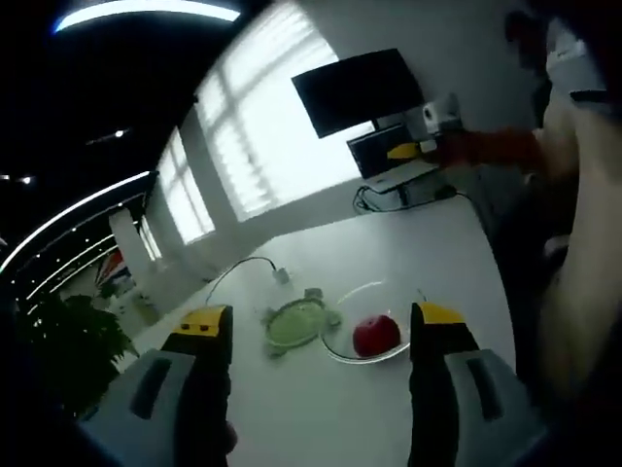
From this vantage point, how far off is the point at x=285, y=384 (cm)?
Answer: 25.4 centimetres
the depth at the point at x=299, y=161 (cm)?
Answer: 161.0 centimetres
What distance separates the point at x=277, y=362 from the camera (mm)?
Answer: 313 millimetres
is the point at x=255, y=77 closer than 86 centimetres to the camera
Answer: no
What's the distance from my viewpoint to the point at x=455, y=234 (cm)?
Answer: 44.8 centimetres
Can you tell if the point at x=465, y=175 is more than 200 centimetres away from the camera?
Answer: no
